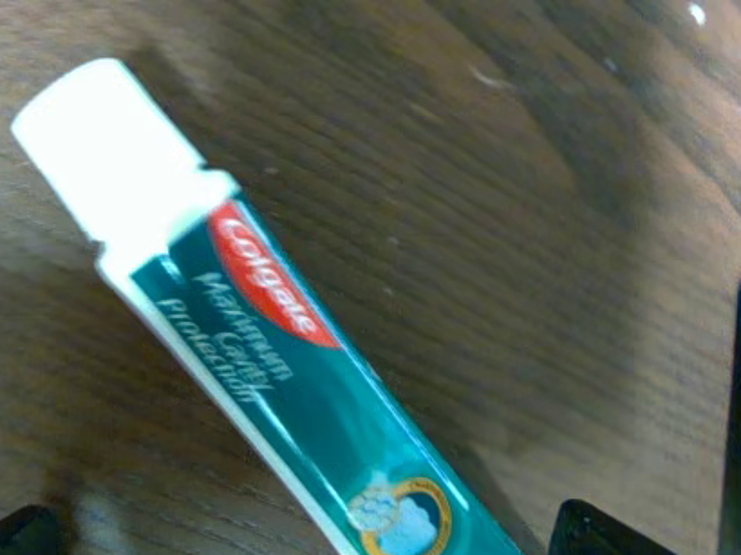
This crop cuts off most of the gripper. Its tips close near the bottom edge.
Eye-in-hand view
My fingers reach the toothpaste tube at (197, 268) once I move 1.1 cm to the left, 4.6 cm up and 0.1 cm forward.
